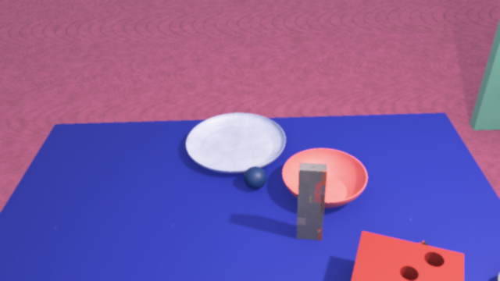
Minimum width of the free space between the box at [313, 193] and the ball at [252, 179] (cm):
11
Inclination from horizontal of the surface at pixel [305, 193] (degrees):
90
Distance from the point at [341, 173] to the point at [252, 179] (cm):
17
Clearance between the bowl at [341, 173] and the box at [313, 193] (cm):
3
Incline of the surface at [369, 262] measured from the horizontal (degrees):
0
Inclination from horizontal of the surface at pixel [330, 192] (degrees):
0
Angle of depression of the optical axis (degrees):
36
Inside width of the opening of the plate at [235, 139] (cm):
20
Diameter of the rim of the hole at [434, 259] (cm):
3
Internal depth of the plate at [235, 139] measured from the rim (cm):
2
